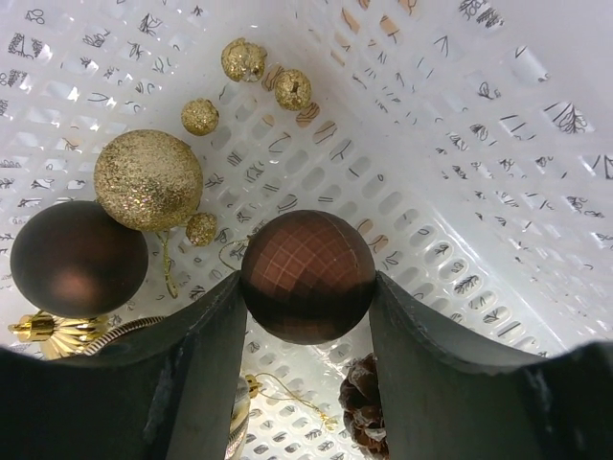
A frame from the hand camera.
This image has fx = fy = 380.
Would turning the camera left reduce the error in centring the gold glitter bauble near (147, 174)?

Yes

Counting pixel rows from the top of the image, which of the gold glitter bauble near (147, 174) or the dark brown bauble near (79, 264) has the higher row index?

The dark brown bauble

